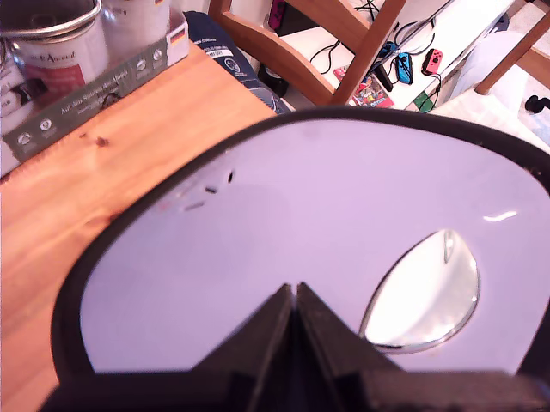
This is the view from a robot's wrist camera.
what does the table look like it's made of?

light brown wood

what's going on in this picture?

a dark gripper hangs over a pale rounded surface with a dark rim and a shiny oval piece on it, set on a wooden table with metal containers and some game controllers in the background.

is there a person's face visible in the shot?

no, there isn't

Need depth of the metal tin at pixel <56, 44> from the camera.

about 36.9 cm

